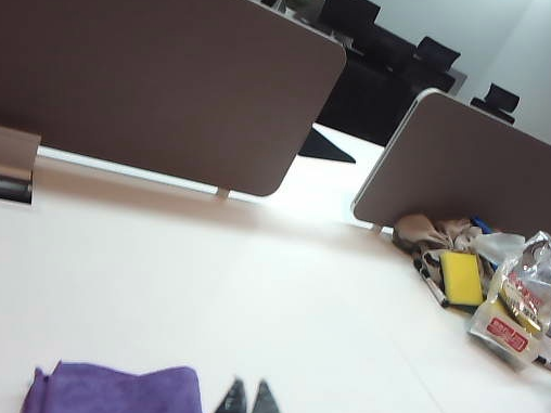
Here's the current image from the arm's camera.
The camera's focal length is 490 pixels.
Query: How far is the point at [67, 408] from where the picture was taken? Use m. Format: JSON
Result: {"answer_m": 0.420}
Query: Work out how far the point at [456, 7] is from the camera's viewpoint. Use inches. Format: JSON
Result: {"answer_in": 188.9}
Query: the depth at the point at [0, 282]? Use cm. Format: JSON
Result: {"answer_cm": 52.7}
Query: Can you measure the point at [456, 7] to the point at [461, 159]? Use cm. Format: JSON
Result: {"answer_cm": 439.9}
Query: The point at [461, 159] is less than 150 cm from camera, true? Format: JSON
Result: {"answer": true}
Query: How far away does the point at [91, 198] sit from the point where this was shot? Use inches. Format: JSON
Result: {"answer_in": 28.8}
